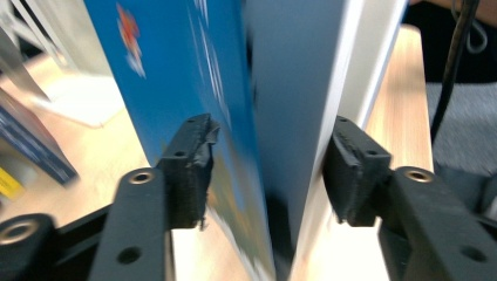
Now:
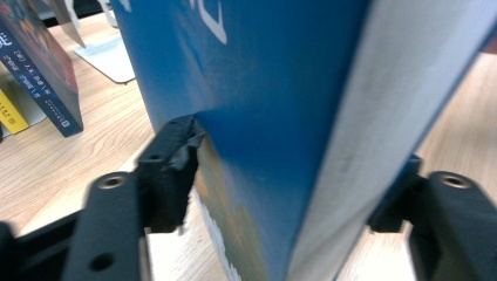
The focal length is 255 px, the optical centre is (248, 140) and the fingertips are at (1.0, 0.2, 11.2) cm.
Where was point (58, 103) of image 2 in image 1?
[51, 156]
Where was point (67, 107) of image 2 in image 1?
[58, 157]
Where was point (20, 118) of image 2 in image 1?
[14, 182]
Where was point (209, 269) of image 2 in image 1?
[223, 266]
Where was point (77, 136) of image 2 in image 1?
[76, 182]
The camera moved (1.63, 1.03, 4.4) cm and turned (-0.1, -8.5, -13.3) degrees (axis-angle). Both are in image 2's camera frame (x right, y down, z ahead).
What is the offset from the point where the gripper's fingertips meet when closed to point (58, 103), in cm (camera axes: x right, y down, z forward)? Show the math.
In image 1: (51, 156)
Lens distortion: small
Corrected for the turn = (51, 156) rotated by (0.1, 8.5, 13.3) degrees = (107, 117)
Parallax in x = 107 - 58 = 49 px
Pixels from centre = 107 - 248 = -141 px
Depth = (focal length * move right - pixels from centre * move ahead) / parallax = (255 * 1.63 - (-141) * 4.4) / 49 = (415.65 - (-620.4)) / 49 = 1036.05 / 49 = 21.1 cm
Right of the camera: about -15.9 cm
Down from the camera: about -3.1 cm
Offset = (right, down, depth) - fingertips = (-15.9, -3.1, 21.1) - (1.0, 0.2, 11.2) = (-16.9, -3.3, 9.9) cm
Would the fingertips close on that exact spot? no
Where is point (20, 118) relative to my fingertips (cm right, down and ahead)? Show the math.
In image 1: (14, 182)
Lens distortion: small
Corrected for the turn = (14, 182) rotated by (0.1, 8.5, 13.3) degrees = (73, 132)
Parallax in x = 73 - 20 = 53 px
Pixels from centre = 73 - 248 = -175 px
Depth = (focal length * move right - pixels from centre * move ahead) / parallax = (255 * 1.63 - (-175) * 4.4) / 53 = (415.65 - (-770)) / 53 = 1185.65 / 53 = 22.4 cm
Right of the camera: about -20.2 cm
Down from the camera: about -2.0 cm
Offset = (right, down, depth) - fingertips = (-20.2, -2.0, 22.4) - (1.0, 0.2, 11.2) = (-21.2, -2.2, 11.2) cm
Would the fingertips close on that exact spot? no
